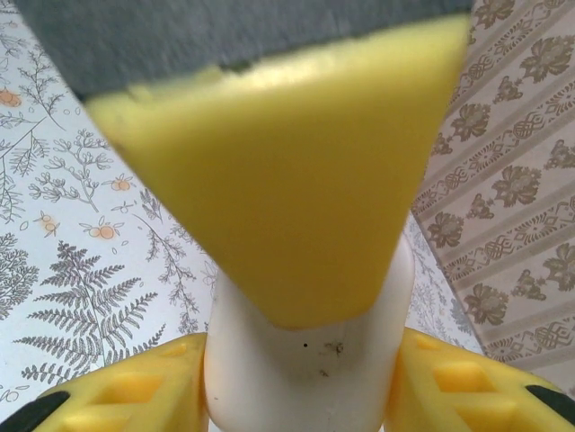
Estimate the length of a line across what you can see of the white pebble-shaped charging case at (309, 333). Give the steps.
True size: about 4.3 cm
Opposite edges: (207, 333), (402, 333)
Size in the image = 402 - 207 = 195 px
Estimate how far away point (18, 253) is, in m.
0.270
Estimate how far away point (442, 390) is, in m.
0.067
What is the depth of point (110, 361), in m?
0.264
